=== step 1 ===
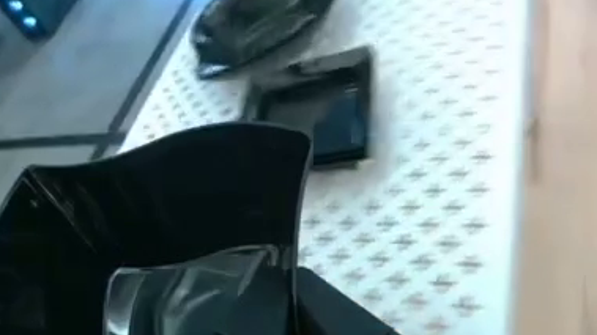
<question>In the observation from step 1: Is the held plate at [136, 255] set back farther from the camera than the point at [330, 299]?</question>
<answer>Yes.</answer>
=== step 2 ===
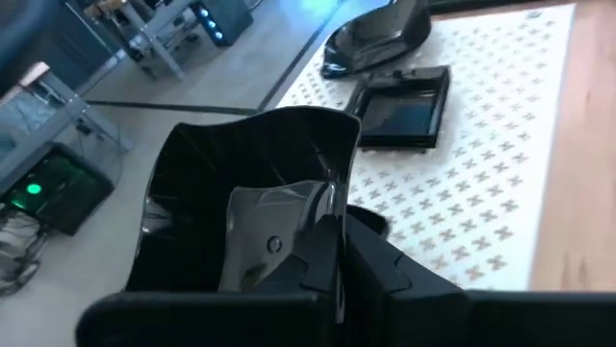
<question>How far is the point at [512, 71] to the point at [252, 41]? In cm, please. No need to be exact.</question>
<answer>325 centimeters.</answer>
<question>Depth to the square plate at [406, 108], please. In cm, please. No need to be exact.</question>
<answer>21 centimeters.</answer>
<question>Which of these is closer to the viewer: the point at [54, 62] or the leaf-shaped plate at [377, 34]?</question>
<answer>The leaf-shaped plate at [377, 34].</answer>
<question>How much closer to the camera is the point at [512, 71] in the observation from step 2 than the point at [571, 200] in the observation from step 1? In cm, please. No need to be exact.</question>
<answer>12 centimeters.</answer>
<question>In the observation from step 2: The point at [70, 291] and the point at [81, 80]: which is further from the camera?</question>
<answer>The point at [81, 80].</answer>
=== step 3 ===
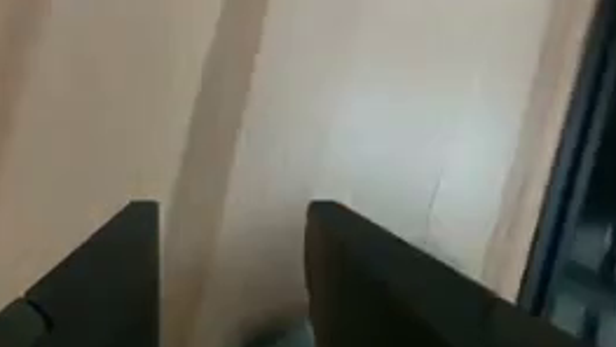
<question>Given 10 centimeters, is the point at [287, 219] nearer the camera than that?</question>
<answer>No.</answer>
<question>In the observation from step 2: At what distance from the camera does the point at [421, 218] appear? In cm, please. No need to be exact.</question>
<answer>17 centimeters.</answer>
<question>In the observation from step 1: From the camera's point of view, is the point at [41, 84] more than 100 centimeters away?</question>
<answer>Yes.</answer>
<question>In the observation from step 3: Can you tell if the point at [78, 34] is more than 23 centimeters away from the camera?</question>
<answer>No.</answer>
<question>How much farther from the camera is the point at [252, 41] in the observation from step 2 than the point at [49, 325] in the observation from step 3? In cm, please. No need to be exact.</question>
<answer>304 centimeters.</answer>
